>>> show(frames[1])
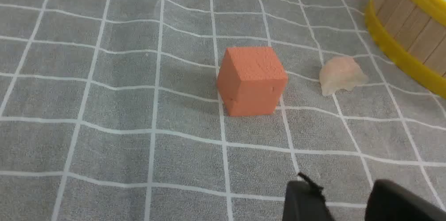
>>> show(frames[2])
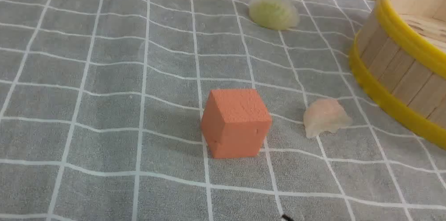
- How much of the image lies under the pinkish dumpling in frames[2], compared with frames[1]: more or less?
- less
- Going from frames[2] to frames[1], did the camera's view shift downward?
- yes
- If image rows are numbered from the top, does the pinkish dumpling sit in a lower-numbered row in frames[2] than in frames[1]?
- no
